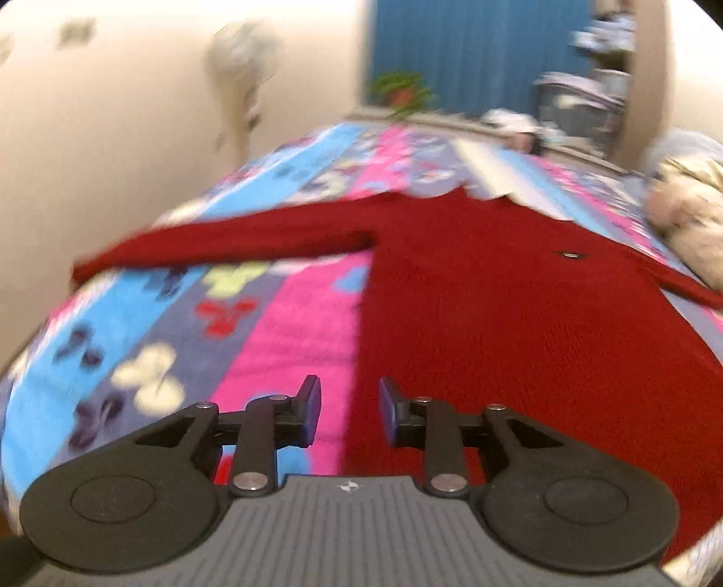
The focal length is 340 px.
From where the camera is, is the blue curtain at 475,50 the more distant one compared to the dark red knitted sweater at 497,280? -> Yes.
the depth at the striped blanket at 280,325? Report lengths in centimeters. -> Around 29.5 centimeters.
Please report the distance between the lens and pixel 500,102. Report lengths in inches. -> Around 83.7 inches.
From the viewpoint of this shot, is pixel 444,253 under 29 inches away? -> Yes.
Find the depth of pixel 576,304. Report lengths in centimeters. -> Around 33.8 centimeters.
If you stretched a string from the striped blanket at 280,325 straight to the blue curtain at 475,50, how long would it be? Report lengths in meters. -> Around 2.757 meters.
